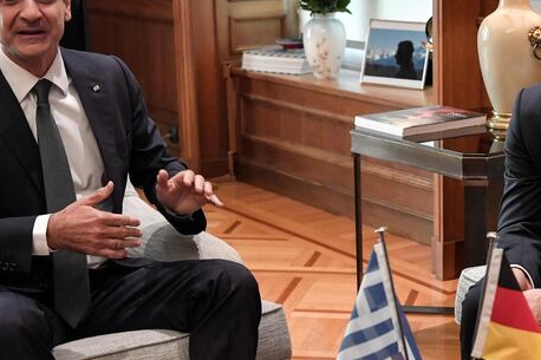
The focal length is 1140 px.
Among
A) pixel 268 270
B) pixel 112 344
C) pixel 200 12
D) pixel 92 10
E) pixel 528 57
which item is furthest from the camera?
pixel 92 10

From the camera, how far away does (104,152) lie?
94.1 inches

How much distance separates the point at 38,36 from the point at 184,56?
2767 millimetres

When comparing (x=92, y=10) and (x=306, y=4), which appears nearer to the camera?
(x=306, y=4)

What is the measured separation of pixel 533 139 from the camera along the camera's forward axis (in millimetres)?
2196

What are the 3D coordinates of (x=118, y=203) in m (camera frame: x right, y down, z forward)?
(-0.32, 0.05, 2.41)

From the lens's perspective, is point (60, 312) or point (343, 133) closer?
point (60, 312)

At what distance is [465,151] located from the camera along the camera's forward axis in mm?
2930

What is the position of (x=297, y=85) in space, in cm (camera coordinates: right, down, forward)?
(11, -39, 473)

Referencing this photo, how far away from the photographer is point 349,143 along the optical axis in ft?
14.8

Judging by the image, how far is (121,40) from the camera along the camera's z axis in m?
5.81

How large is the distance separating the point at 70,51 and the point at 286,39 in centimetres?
272

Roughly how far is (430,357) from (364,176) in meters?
1.38

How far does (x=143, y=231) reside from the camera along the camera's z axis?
2.54m

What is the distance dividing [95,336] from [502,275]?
1.00 meters

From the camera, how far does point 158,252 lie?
2490 millimetres

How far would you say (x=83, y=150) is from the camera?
239 centimetres

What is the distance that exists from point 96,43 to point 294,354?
3.19 m

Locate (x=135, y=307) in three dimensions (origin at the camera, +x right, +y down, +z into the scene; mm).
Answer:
(-267, 253, 2270)

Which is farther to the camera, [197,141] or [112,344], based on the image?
[197,141]

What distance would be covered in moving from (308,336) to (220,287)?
1161 millimetres

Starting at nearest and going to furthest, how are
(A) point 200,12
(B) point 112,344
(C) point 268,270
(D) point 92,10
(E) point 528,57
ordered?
(B) point 112,344 < (E) point 528,57 < (C) point 268,270 < (A) point 200,12 < (D) point 92,10

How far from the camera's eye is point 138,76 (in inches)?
225
